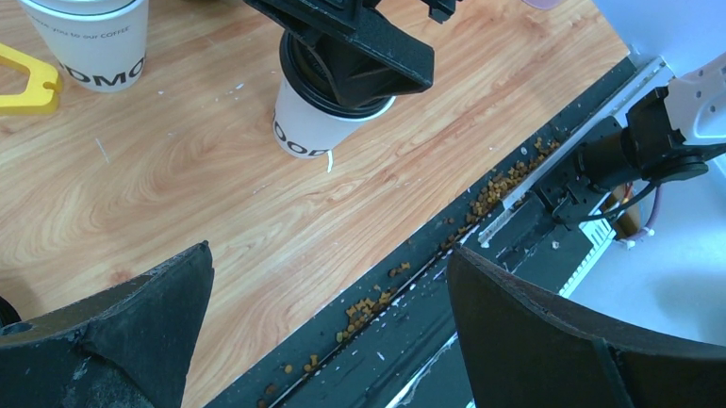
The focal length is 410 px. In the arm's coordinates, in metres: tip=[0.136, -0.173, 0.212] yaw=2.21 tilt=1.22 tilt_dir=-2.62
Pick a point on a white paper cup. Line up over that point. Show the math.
White paper cup: at (97, 42)
Going straight down, the gripper lands at: (249, 298)
Offset right in the image ≈ -0.123 m
Offset up in the image ≈ 0.154 m
Image right, in the arm's axes = (cos(yaw), sin(yaw)) = (cos(2.21), sin(2.21)) = (-0.597, 0.803)
Image up, in the arm's axes = (-sin(yaw), cos(yaw)) = (-0.803, -0.597)
Move = offset right × image right + offset up × image up = -0.123 × (-0.597, 0.803) + 0.154 × (-0.803, -0.597) = (-0.050, -0.191) m
Target = tip + move = (0.136, -0.173) + (-0.050, -0.191) = (0.086, -0.364) m
Length of the move = √((-0.050)² + (-0.191)²) = 0.197 m
Lined up before moving (within 0.02 m)? 0.197 ≥ 0.02, so no
